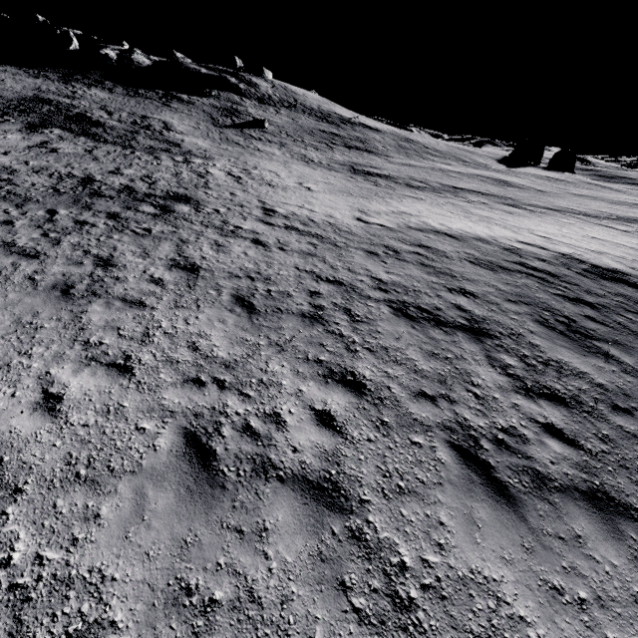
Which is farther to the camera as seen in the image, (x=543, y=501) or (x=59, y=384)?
(x=59, y=384)

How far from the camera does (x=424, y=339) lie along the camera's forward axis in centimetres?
748

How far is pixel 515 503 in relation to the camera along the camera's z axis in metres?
4.45

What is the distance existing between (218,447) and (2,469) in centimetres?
250

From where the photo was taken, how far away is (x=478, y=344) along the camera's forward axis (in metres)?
7.62

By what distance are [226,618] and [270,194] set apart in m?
18.7

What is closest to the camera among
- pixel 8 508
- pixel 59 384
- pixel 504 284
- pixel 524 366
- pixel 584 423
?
pixel 8 508

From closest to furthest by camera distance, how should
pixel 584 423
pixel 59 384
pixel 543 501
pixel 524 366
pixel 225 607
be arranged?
pixel 225 607 → pixel 543 501 → pixel 59 384 → pixel 584 423 → pixel 524 366

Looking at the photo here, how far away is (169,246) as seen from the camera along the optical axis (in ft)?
33.5

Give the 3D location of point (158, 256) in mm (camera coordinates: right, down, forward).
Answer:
(-4759, -1842, 9430)

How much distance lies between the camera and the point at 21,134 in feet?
78.3

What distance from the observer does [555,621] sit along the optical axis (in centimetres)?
345

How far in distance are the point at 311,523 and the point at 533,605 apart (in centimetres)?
259

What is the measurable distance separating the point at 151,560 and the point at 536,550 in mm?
4566

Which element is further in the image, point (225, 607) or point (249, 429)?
point (249, 429)

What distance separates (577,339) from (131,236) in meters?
13.7

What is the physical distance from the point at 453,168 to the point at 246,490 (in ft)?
164

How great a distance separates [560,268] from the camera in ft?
42.2

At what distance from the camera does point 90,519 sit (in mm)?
3570

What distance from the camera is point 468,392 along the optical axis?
6.19 meters

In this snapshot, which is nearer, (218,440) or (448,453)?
(218,440)

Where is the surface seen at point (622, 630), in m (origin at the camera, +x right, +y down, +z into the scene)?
(3.32, 3.41, 3.49)

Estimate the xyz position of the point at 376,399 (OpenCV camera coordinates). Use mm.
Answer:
(1026, 1437, 5711)
